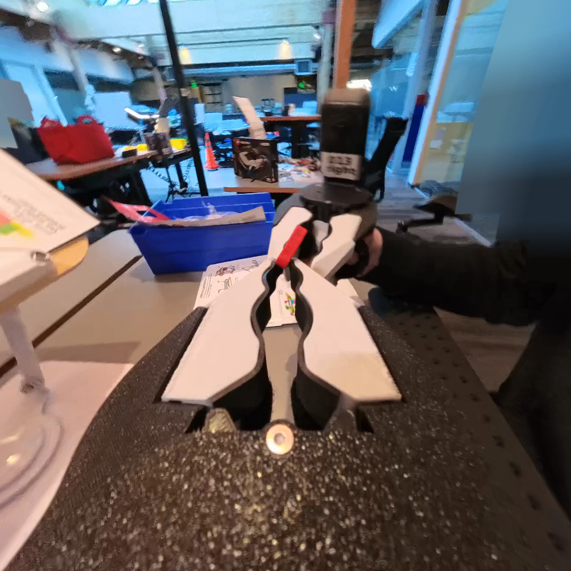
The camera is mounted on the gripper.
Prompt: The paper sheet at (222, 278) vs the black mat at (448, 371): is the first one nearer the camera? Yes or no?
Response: no

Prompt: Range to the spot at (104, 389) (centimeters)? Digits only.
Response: 29.1

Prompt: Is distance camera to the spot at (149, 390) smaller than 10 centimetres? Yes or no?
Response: yes

